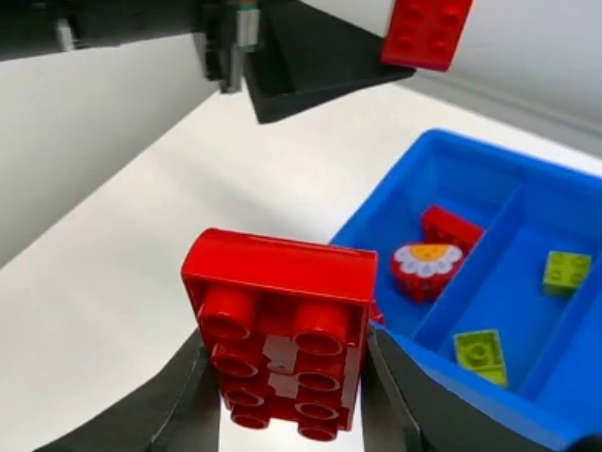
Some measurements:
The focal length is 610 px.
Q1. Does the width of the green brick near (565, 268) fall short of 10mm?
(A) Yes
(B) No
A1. B

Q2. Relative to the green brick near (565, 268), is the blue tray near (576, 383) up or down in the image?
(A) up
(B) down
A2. B

